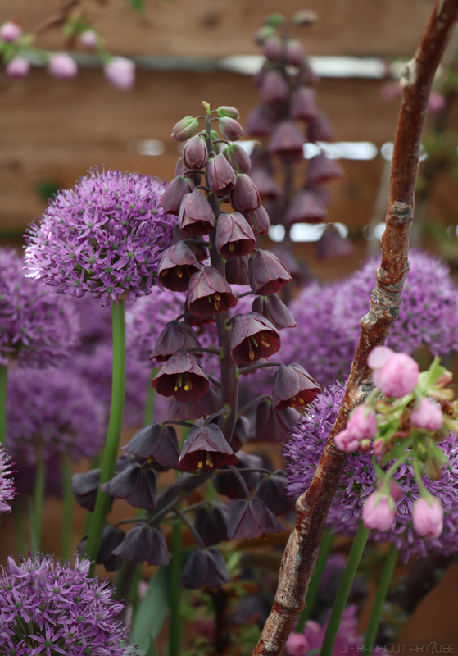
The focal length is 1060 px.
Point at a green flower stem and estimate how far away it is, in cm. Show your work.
Position in the image: (111, 435)
Edge pixels: (93, 573), (123, 302)
Apparent size = √((123 − 93)² + (573 − 302)²) = 273 px
True size ≈ 17.4 cm
Distance = focal length × true size ÷ apparent size = 1060 × 17.4 ÷ 273 = 67.6 cm
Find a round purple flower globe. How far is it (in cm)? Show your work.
Position in the image: (102, 236)
Edge pixels: (34, 274), (160, 205)
Apparent size = √((160 − 34)² + (274 − 205)²) = 144 px
True size ≈ 8.8 cm
Distance = focal length × true size ÷ apparent size = 1060 × 8.8 ÷ 144 = 64.8 cm
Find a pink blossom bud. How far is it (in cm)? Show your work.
Position in the image: (393, 371)
Edge pixels: (370, 353), (413, 390)
Apparent size = √((413 − 370)² + (390 − 353)²) = 57 px
True size ≈ 2.6 cm
Distance = focal length × true size ÷ apparent size = 1060 × 2.6 ÷ 57 = 48.4 cm
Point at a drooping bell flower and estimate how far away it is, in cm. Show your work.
Position in the image: (206, 449)
Edge pixels: (181, 453), (229, 445)
Apparent size = √((229 − 181)² + (453 − 445)²) = 49 px
True size ≈ 2.7 cm
Distance = focal length × true size ÷ apparent size = 1060 × 2.7 ÷ 49 = 58.4 cm
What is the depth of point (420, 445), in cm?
51.0
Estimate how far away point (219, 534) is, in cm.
70.5
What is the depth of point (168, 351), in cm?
60.7
